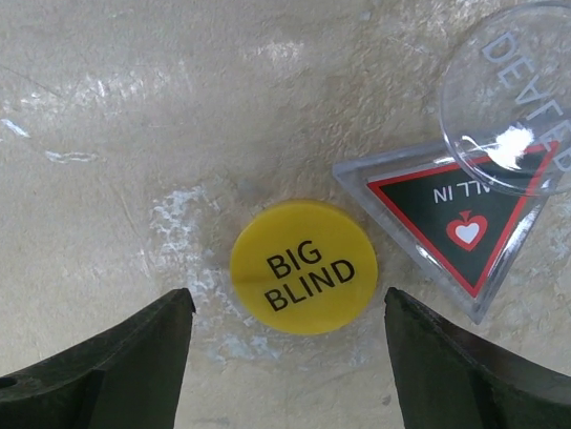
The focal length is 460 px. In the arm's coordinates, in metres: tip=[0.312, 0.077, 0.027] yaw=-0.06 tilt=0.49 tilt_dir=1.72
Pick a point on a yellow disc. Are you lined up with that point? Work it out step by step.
Yellow disc: at (302, 264)
Where the gripper would land: (289, 307)
Gap right in the image ~ 0.005 m
Gap up in the image ~ 0.017 m
Image right, in the arm's axes = (cos(yaw), sin(yaw)) = (cos(-0.06), sin(-0.06)) = (0.998, -0.060)
Image up, in the arm's axes = (-sin(yaw), cos(yaw)) = (0.060, 0.998)
Move = gap right * image right + gap up * image up = 0.005 * (0.998, -0.060) + 0.017 * (0.060, 0.998) = (0.006, 0.017) m
Goal = tip + move = (0.312, 0.077) + (0.006, 0.017) = (0.318, 0.094) m
Length of the move = sqrt(0.006**2 + 0.017**2) = 0.018 m
Lined up (within 0.02 m)? 0.018 < 0.02, so yes
